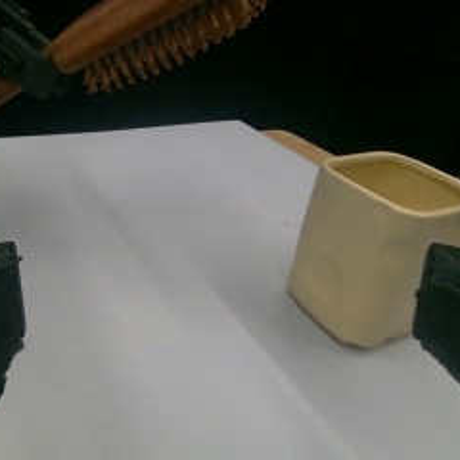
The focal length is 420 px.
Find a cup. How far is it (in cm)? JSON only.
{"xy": [391, 206], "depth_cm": 22.6}
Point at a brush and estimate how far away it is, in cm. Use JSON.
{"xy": [135, 37], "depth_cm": 21.6}
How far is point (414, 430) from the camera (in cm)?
23.5
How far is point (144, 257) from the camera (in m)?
0.35
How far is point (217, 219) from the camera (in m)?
0.42
